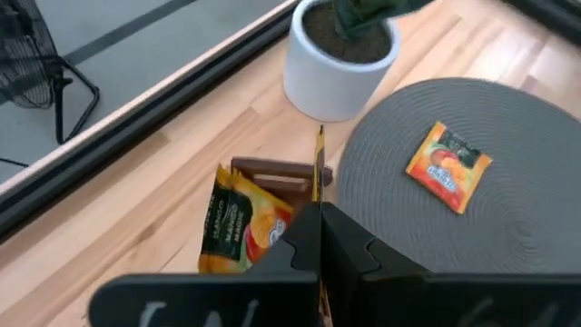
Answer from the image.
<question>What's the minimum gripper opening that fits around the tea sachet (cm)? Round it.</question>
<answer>7 cm</answer>
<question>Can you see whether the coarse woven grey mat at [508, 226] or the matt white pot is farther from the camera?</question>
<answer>the coarse woven grey mat</answer>
